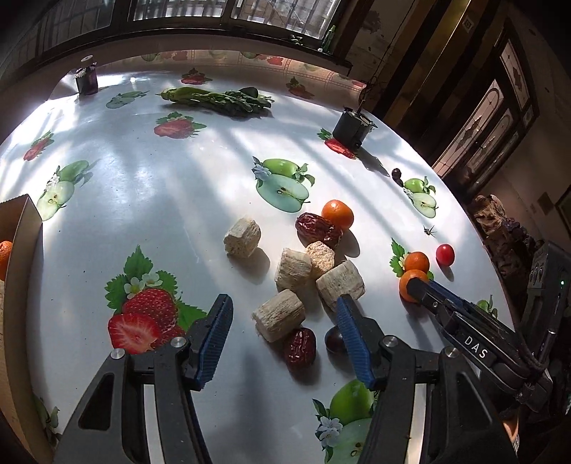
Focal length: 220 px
I'm trying to figure out if the pale cut chunks at 280,314 or pixel 116,169 is closer to the camera. Which?
Answer: pale cut chunks at 280,314
Camera distance of pixel 390,297 in cm? No need to be exact.
Answer: 19
Say the depth of pixel 439,161. In cm, please. No need to be exact.
Answer: 206
I'd like to know which is nearer the camera: pixel 434,143 or pixel 400,311.
Answer: pixel 400,311
Is pixel 189,180 less than 10 centimetres away from where the picture was taken? (yes/no)
Answer: No
